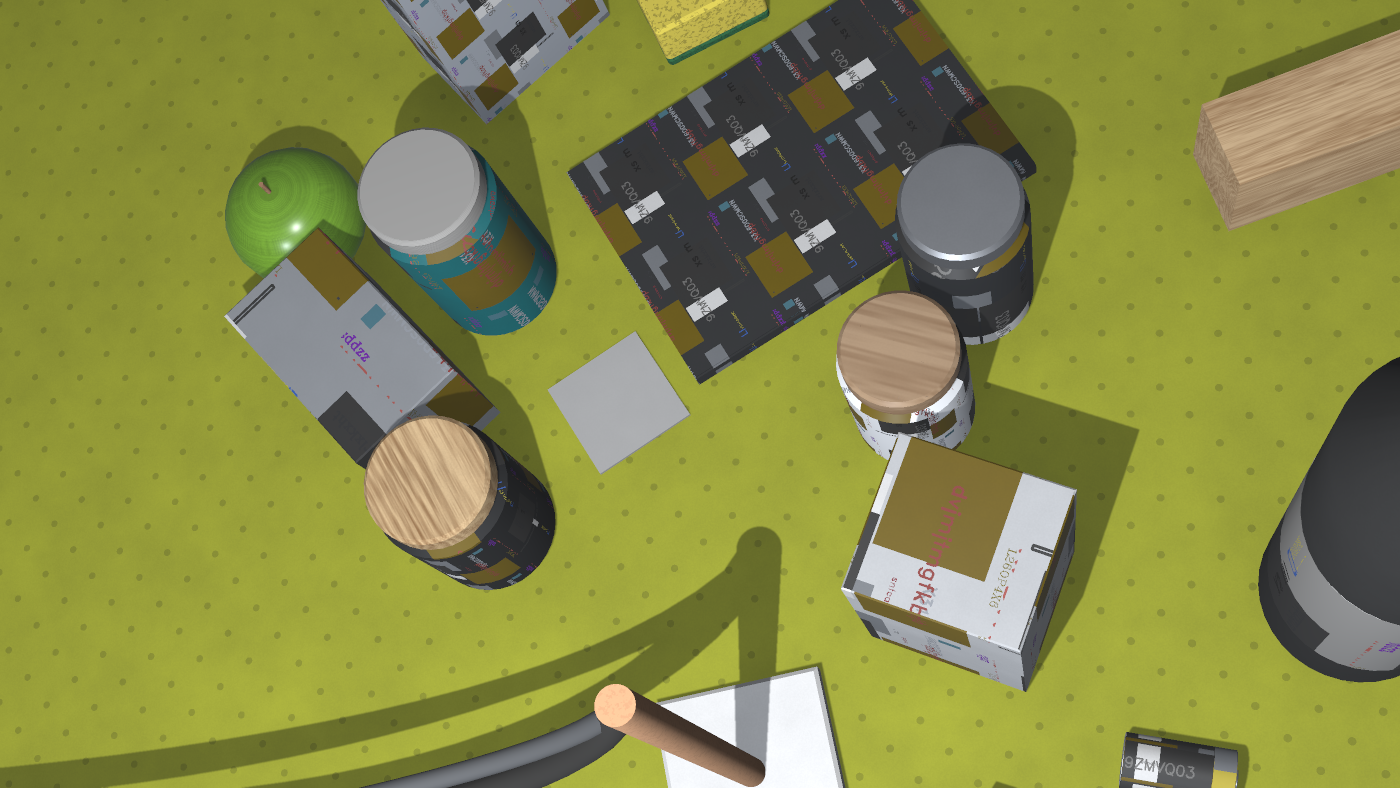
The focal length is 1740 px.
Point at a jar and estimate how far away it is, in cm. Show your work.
Pixel: (459, 502)
Endpoints: (421, 560), (498, 445)
Apparent span = √((498 - 421)² + (560 - 445)²) = 138 px
Actual span ≈ 6.4 cm
Distance from the camera = focal length · actual span / apparent span = 1740 · 6.4 / 138 = 80.7 cm
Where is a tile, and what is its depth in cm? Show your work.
Pixel: (618, 402)
Endpoints: (574, 432), (662, 373)
Apparent span = √((662 - 574)² + (432 - 373)²) = 106 px
Actual span ≈ 5.6 cm
Distance from the camera = focal length · actual span / apparent span = 1740 · 5.6 / 106 = 91.9 cm
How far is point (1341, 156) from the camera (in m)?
0.829
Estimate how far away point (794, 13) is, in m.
0.960
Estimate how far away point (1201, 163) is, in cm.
88.1
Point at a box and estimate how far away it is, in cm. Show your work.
Pixel: (351, 350)
Endpoints: (311, 412), (410, 318)
Apparent span = √((410 - 311)² + (412 - 318)²) = 137 px
Actual span ≈ 6.8 cm
Distance from the camera = focal length · actual span / apparent span = 1740 · 6.8 / 137 = 86.4 cm
